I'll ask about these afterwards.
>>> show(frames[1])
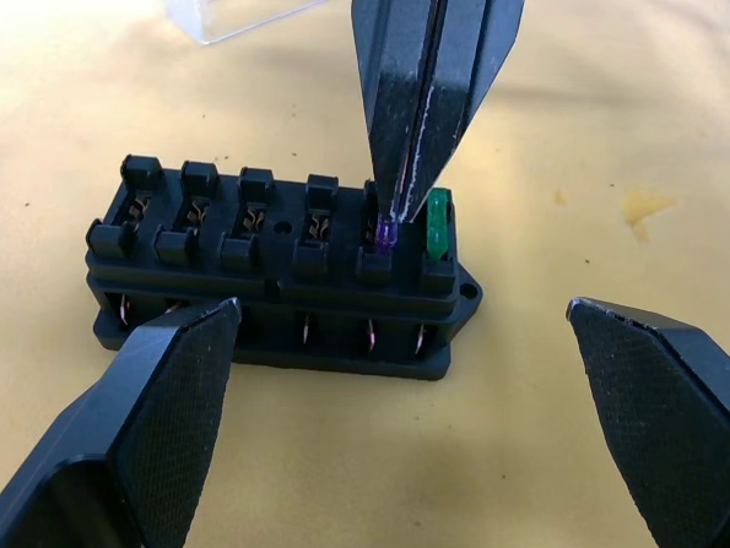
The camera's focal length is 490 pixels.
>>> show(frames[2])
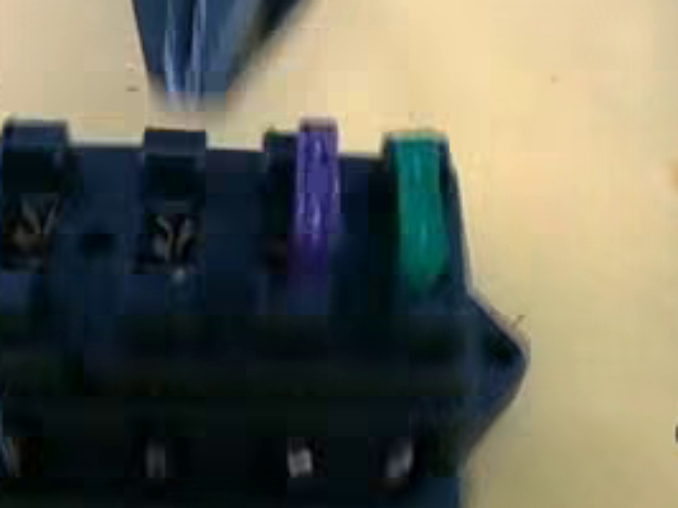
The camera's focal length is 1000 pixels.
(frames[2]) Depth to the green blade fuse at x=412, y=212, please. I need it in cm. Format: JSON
{"estimate_cm": 12.4}

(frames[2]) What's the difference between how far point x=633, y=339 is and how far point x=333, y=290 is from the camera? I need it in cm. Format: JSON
{"estimate_cm": 3.4}

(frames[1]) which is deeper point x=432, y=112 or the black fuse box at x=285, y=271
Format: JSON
{"estimate": "black fuse box at x=285, y=271"}

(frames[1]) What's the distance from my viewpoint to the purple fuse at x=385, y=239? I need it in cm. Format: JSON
{"estimate_cm": 11.7}

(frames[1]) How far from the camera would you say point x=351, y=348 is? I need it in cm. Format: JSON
{"estimate_cm": 12.8}

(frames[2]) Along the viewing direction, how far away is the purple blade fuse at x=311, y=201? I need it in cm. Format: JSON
{"estimate_cm": 12.3}

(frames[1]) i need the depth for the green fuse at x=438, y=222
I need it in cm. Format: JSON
{"estimate_cm": 12.1}

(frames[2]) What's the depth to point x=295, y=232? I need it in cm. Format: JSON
{"estimate_cm": 12.1}

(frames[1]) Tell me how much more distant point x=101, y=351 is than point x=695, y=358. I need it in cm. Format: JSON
{"estimate_cm": 6.3}

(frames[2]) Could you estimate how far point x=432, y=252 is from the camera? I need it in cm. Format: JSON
{"estimate_cm": 12.0}

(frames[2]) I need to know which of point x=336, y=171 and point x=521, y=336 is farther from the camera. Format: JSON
{"estimate": "point x=521, y=336"}

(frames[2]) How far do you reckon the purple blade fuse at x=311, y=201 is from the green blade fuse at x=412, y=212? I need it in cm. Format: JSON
{"estimate_cm": 1.2}

